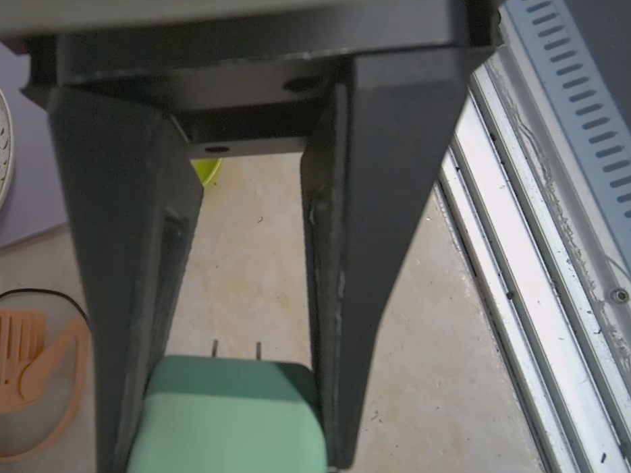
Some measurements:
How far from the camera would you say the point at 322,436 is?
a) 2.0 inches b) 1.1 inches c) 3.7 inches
c) 3.7 inches
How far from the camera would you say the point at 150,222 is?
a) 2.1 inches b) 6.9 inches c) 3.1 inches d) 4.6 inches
c) 3.1 inches
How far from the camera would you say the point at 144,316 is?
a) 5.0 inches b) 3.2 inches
b) 3.2 inches
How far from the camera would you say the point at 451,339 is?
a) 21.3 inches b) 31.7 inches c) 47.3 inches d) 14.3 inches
d) 14.3 inches
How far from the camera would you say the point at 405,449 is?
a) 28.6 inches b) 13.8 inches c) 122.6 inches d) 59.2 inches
b) 13.8 inches
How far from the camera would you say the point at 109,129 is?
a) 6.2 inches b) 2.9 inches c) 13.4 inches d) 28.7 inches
b) 2.9 inches
